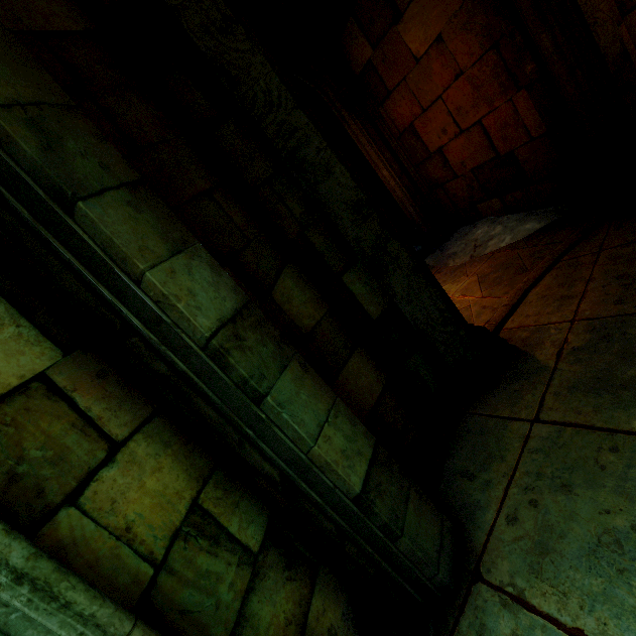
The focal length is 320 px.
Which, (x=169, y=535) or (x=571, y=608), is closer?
(x=169, y=535)

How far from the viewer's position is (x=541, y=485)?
2.01 metres

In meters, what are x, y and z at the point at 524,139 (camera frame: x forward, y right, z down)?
(4.48, 2.87, -2.48)

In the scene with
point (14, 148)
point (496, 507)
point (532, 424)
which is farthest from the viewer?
point (532, 424)

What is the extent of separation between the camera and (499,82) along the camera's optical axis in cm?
421

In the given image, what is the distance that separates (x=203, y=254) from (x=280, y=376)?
2.30ft

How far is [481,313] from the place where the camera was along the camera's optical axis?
4055 mm

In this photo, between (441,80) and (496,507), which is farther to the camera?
(441,80)

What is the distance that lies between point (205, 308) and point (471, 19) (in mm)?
5034

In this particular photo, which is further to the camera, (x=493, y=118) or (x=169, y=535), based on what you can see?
(x=493, y=118)

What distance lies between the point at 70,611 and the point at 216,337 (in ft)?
3.15

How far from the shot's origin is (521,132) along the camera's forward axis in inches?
175

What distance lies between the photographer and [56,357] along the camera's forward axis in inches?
50.9

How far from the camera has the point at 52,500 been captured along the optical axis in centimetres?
108

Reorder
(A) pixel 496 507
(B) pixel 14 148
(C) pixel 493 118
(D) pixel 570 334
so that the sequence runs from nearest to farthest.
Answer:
(B) pixel 14 148, (A) pixel 496 507, (D) pixel 570 334, (C) pixel 493 118

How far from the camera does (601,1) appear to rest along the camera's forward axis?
3.12 meters

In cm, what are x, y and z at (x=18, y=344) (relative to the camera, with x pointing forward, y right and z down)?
(122, -113, 10)

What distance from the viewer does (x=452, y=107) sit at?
4965 millimetres

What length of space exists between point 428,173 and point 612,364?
5080mm

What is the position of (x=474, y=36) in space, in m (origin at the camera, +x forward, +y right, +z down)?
(4.07, 1.98, -3.56)

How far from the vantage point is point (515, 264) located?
14.6 feet

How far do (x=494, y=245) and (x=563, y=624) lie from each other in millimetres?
4950

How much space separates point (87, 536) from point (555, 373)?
10.1 ft
